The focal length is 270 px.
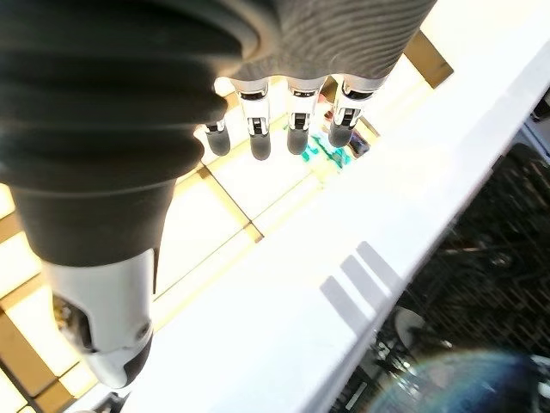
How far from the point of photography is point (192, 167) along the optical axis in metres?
0.06

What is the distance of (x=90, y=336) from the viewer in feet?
0.22

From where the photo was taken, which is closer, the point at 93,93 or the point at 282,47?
the point at 93,93

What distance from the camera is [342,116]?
161 mm

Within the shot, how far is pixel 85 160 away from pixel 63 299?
3.4 cm

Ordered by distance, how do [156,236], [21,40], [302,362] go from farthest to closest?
[302,362]
[156,236]
[21,40]

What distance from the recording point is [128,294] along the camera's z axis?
0.220ft

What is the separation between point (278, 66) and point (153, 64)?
5.1cm

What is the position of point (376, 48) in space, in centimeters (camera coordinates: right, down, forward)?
(3.3, -5.0, 7.9)

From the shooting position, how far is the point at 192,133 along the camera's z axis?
0.06 m

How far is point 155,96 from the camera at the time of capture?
0.05m

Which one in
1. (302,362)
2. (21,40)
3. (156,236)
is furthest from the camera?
(302,362)

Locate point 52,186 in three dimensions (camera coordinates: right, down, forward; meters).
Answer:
(-0.037, -0.006, 0.048)

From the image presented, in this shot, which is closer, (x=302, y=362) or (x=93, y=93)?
(x=93, y=93)

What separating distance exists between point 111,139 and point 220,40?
0.03 metres

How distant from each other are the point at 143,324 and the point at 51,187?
0.04 m

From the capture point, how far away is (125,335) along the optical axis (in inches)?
2.83

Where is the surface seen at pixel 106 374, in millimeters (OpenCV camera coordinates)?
(-43, 43, 75)

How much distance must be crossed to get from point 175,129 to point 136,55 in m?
0.01

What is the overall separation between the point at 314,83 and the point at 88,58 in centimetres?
8.7

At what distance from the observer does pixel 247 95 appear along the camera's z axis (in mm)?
134

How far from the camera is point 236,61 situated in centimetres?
6.0

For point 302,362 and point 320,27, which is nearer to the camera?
point 320,27
